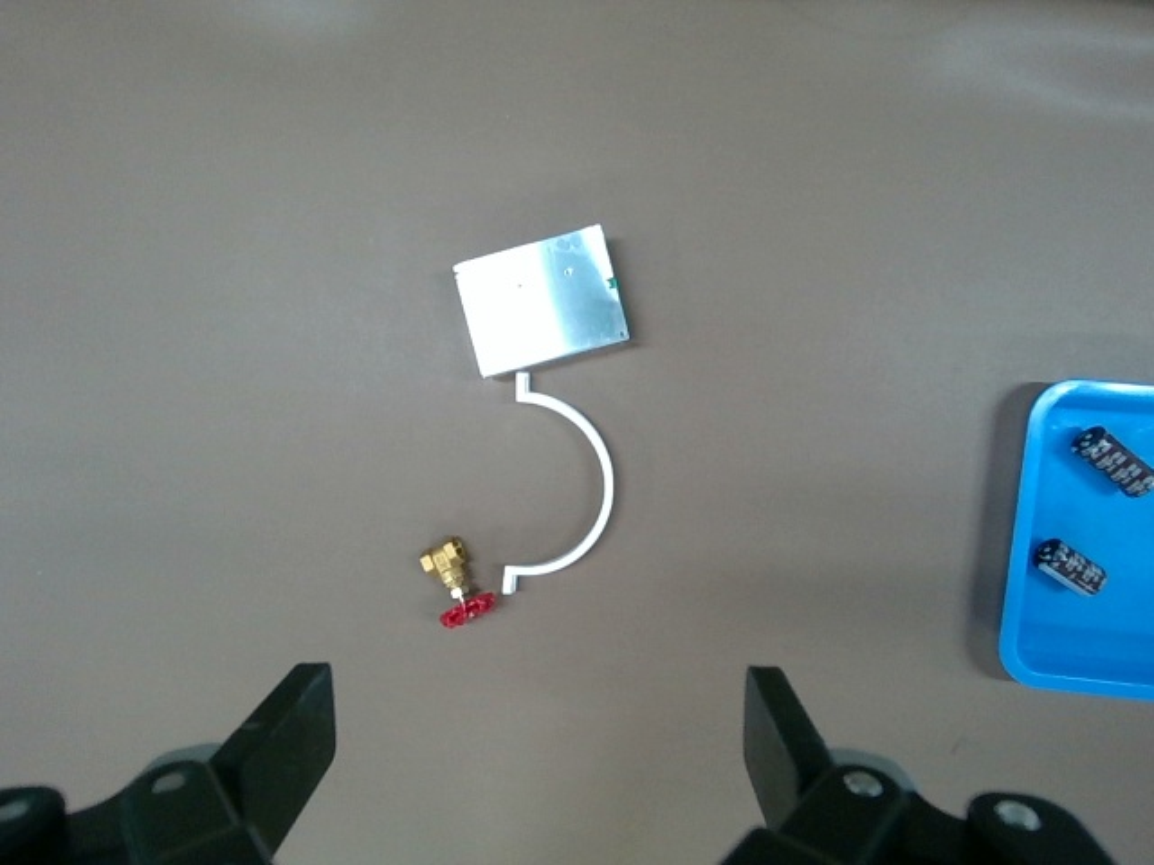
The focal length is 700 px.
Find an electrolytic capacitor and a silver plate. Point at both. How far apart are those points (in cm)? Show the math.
Electrolytic capacitor: at (1055, 557), depth ~ 58.3 cm
Silver plate: at (543, 301), depth ~ 59.0 cm
Difference in the image plane ~ 48.2 cm
Depth difference = 59.0 - 58.3 = 0.7 cm
Distance = sqrt(difference in the image plane**2 + depth difference**2) = sqrt(48.2**2 + 0.7**2) = 48.2 cm
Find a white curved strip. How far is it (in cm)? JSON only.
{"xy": [527, 395], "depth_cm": 61.3}
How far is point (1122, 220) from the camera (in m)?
0.585
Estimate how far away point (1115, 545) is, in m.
0.599
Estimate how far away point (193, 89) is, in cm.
63.5
